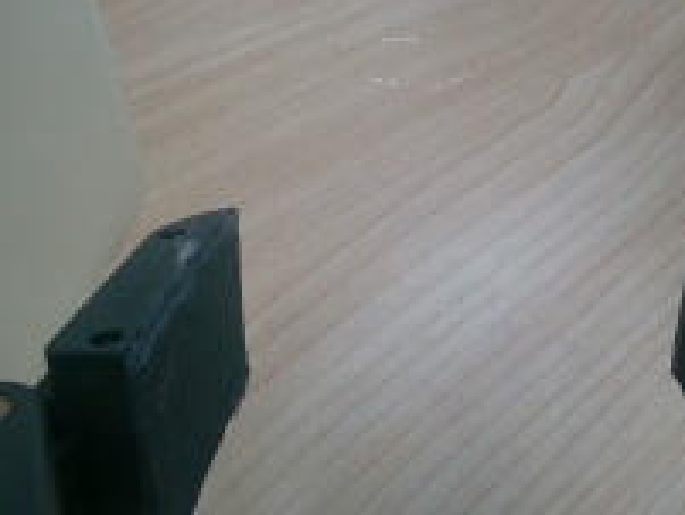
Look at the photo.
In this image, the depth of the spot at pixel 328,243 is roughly nineteen centimetres.
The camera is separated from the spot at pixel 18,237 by fifteen centimetres.
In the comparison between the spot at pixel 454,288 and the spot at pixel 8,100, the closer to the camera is the spot at pixel 8,100.
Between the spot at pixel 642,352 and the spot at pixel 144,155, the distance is fourteen centimetres.
